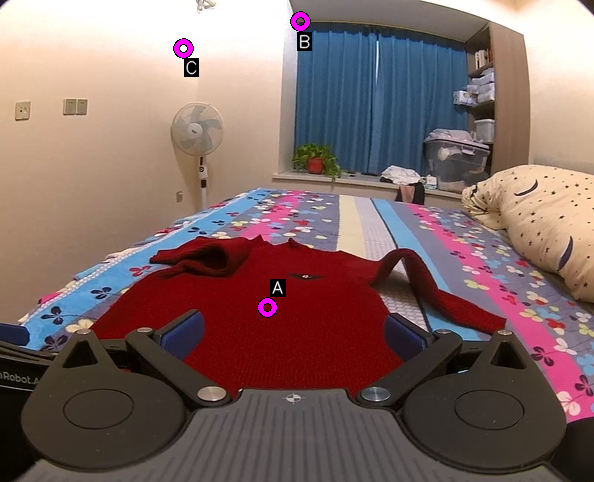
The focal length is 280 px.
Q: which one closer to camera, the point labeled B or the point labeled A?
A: point labeled A
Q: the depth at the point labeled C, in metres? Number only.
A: 1.80
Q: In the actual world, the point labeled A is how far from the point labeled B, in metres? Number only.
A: 3.23
